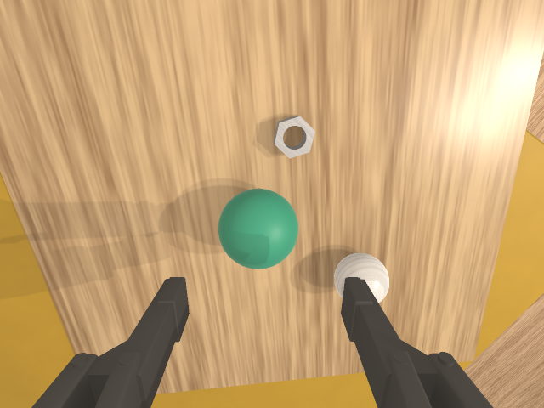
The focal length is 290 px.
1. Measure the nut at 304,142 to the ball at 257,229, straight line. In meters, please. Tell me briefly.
The distance separating the nut at 304,142 and the ball at 257,229 is roughly 0.072 meters.
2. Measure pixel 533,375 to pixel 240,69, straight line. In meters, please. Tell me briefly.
The distance separating pixel 533,375 and pixel 240,69 is roughly 1.707 meters.
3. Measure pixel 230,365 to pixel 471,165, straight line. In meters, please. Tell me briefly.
The distance separating pixel 230,365 and pixel 471,165 is roughly 0.281 meters.
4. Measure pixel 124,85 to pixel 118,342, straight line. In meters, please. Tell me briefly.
The distance separating pixel 124,85 and pixel 118,342 is roughly 0.226 meters.
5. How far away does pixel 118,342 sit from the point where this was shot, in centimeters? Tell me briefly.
The camera is separated from pixel 118,342 by 27.3 centimeters.
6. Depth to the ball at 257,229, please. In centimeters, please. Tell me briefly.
The estimated depth of the ball at 257,229 from the camera is 18.1 centimeters.
